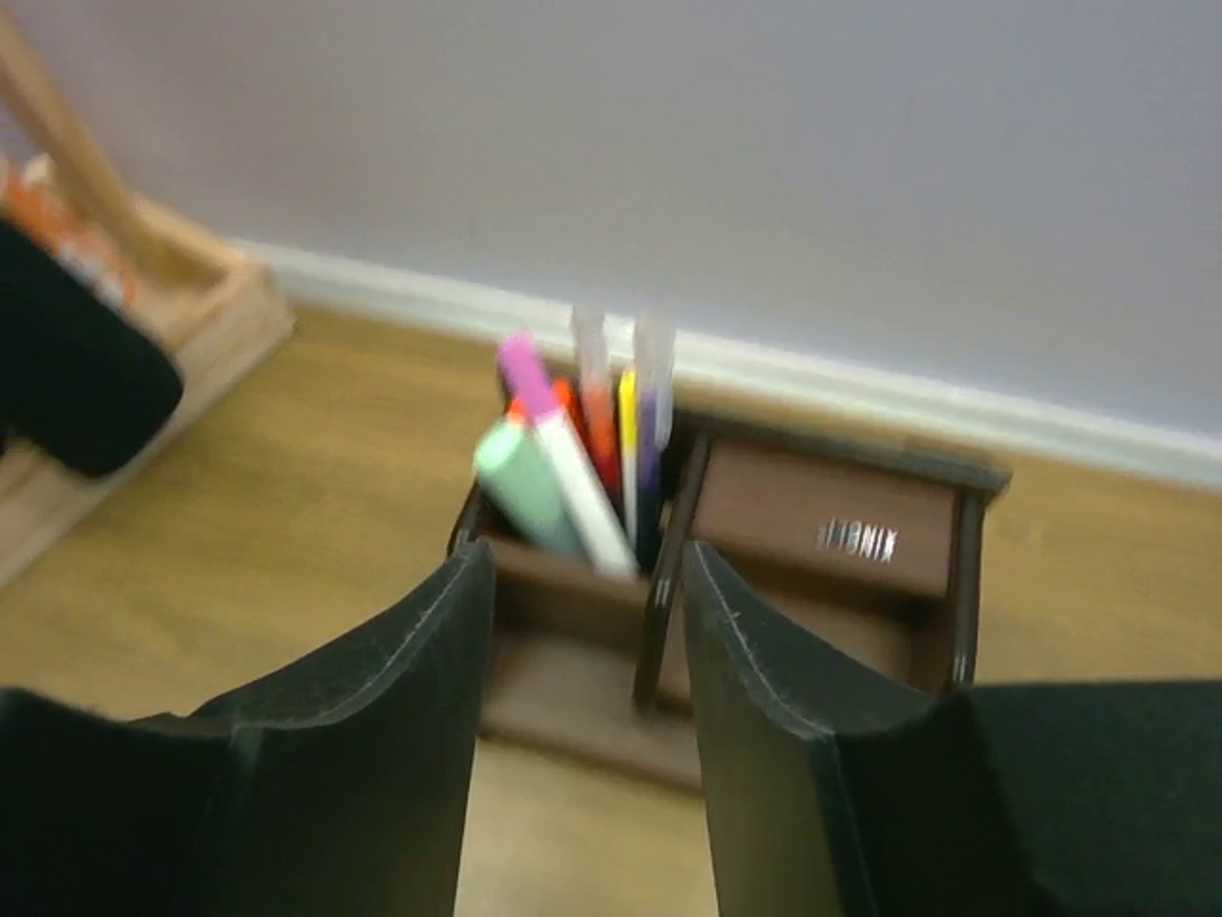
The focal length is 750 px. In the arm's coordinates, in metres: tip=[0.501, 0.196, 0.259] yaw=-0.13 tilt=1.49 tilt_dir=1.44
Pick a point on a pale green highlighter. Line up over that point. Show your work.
Pale green highlighter: pixel (516, 488)
Spot straight below the gripper: (619, 805)
Error right in the picture ≈ -0.033 m
Error up in the picture ≈ 0.080 m
Picture right, in the arm's axes = (cos(yaw), sin(yaw)) = (cos(-0.13), sin(-0.13)) = (0.992, -0.130)
Picture up, in the arm's axes = (-sin(yaw), cos(yaw)) = (0.130, 0.992)
Move = error right · picture right + error up · picture up = -0.033 · (0.992, -0.130) + 0.080 · (0.130, 0.992) = (-0.022, 0.084) m
Target = tip + move = (0.501, 0.196) + (-0.022, 0.084) = (0.479, 0.280) m
Length of the move = √((-0.022)² + 0.084²) = 0.087 m
Lined up before the move (within 0.02 m)? 0.087 ≥ 0.02, so no
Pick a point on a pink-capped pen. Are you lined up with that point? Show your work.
Pink-capped pen: pixel (527, 367)
Spot straight below the gripper: (619, 805)
Error right in the picture ≈ -0.025 m
Error up in the picture ≈ 0.109 m
Picture right, in the arm's axes = (cos(yaw), sin(yaw)) = (cos(-0.13), sin(-0.13)) = (0.992, -0.130)
Picture up, in the arm's axes = (-sin(yaw), cos(yaw)) = (0.130, 0.992)
Move = error right · picture right + error up · picture up = -0.025 · (0.992, -0.130) + 0.109 · (0.130, 0.992) = (-0.011, 0.111) m
Target = tip + move = (0.501, 0.196) + (-0.011, 0.111) = (0.490, 0.307) m
Length of the move = √((-0.011)² + 0.111²) = 0.112 m
Lined up (within 0.02 m)? 0.112 ≥ 0.02, so no
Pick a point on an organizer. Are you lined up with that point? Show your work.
Organizer: pixel (821, 528)
Spot straight below the gripper: (619, 805)
Error right in the picture ≈ 0.079 m
Error up in the picture ≈ 0.071 m
Picture right, in the arm's axes = (cos(yaw), sin(yaw)) = (cos(-0.13), sin(-0.13)) = (0.992, -0.130)
Picture up, in the arm's axes = (-sin(yaw), cos(yaw)) = (0.130, 0.992)
Move = error right · picture right + error up · picture up = 0.079 · (0.992, -0.130) + 0.071 · (0.130, 0.992) = (0.088, 0.060) m
Target = tip + move = (0.501, 0.196) + (0.088, 0.060) = (0.589, 0.256) m
Length of the move = √(0.088² + 0.060²) = 0.107 m
Lined up (within 0.02 m)? 0.107 ≥ 0.02, so no
